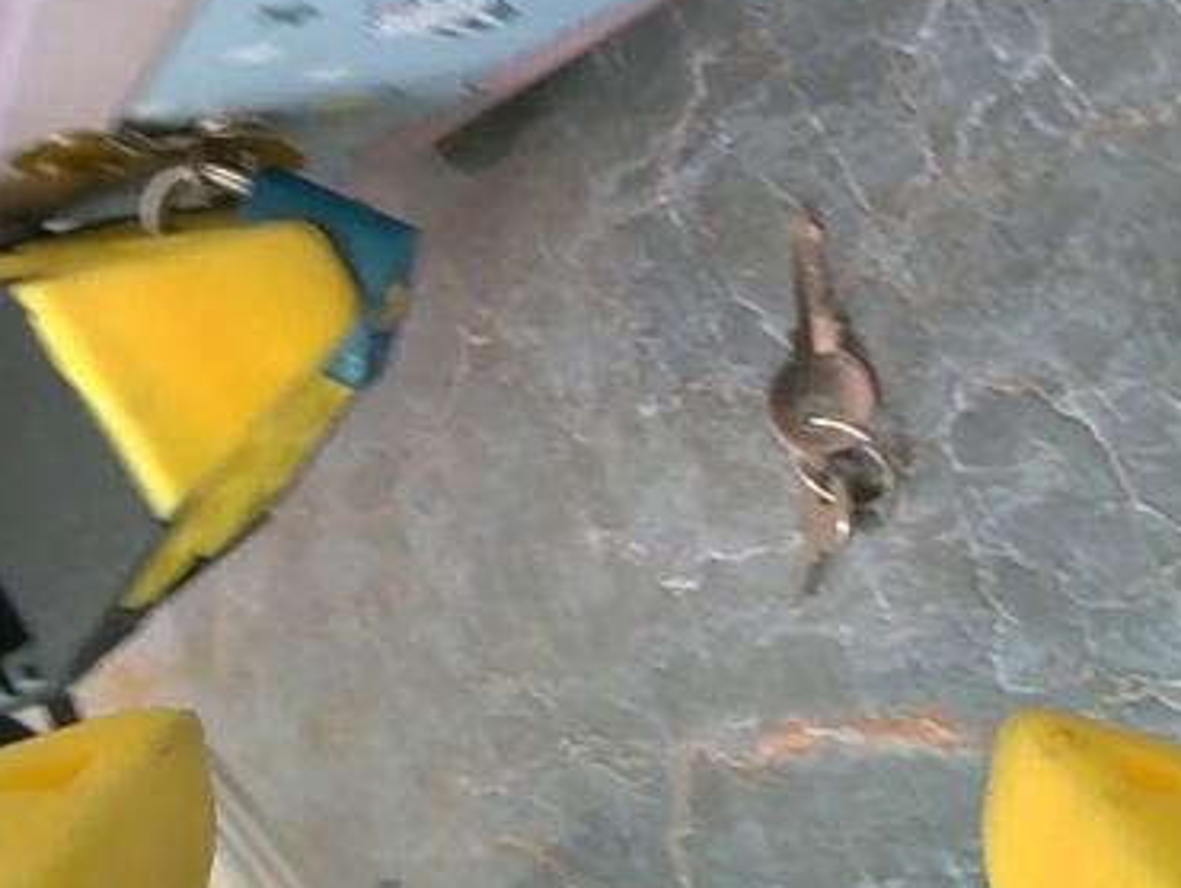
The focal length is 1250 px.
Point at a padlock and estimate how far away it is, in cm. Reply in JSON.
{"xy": [336, 234], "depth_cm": 17.0}
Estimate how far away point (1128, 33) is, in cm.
12.0
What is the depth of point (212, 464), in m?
0.162
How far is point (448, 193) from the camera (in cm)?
25.4
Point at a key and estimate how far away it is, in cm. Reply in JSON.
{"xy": [825, 400], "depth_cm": 17.0}
